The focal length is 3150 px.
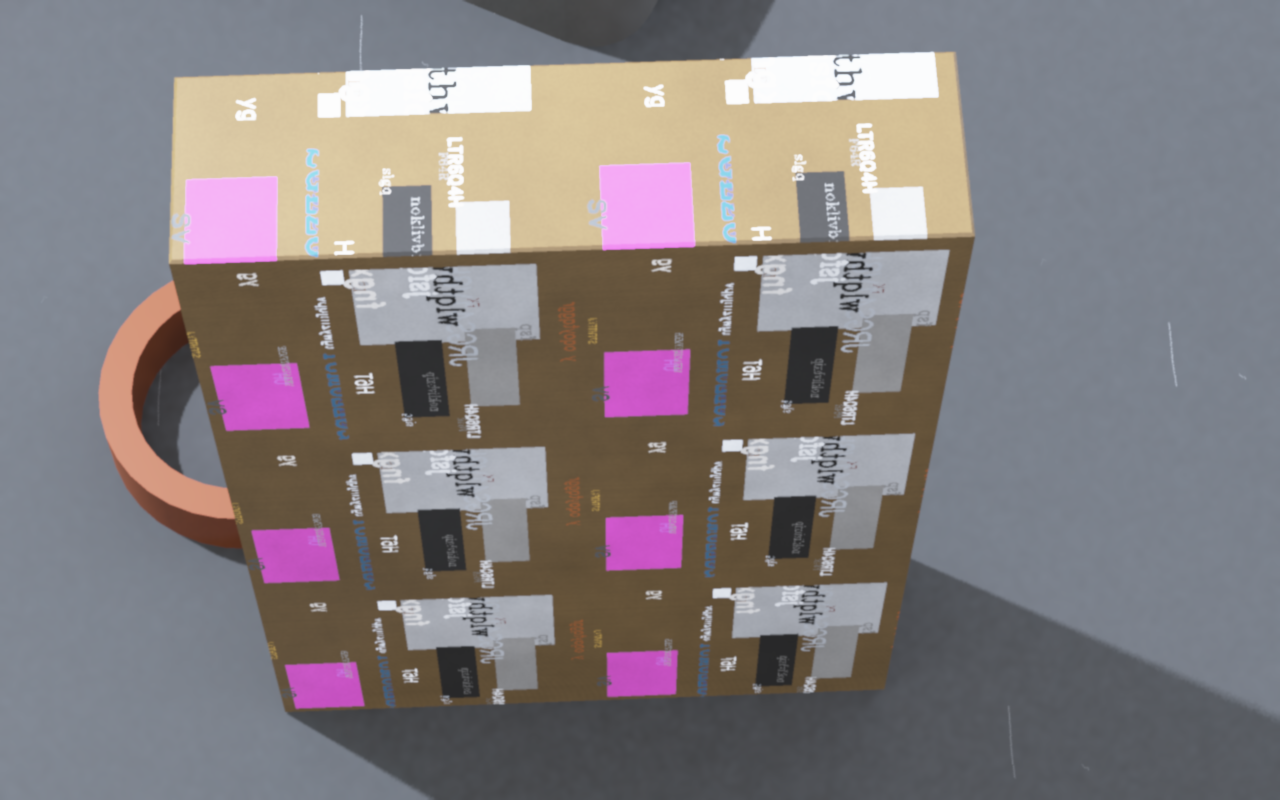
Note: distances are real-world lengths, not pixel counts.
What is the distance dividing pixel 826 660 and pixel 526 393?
216 mm

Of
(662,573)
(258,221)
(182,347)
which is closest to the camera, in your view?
(258,221)

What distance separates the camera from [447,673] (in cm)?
100.8

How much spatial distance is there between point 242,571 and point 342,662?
7.5 centimetres

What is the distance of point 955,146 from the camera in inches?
30.79

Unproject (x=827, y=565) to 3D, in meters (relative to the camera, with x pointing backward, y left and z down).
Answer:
(-0.945, -0.056, 0.050)

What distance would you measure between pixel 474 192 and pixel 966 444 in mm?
346

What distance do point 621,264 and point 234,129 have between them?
102mm

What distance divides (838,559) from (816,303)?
6.33 inches

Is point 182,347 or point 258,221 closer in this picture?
point 258,221

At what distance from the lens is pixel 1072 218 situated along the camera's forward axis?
1.120 meters

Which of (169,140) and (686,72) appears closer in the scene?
(686,72)

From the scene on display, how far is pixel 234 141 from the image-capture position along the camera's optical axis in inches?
30.77

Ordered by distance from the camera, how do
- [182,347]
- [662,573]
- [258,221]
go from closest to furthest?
[258,221]
[662,573]
[182,347]

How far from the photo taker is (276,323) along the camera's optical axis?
0.796 m

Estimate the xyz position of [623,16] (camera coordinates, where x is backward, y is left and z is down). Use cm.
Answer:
(-114.0, 0.6, -13.9)

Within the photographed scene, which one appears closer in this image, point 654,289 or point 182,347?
point 654,289

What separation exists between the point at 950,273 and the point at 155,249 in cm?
40.9

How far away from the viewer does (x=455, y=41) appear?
115.2 cm

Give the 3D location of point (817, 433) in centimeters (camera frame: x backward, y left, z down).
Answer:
(-86.5, -4.9, 0.9)

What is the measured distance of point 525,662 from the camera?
1003 mm

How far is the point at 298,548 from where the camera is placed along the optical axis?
91.8cm

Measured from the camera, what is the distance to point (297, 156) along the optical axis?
78.0cm
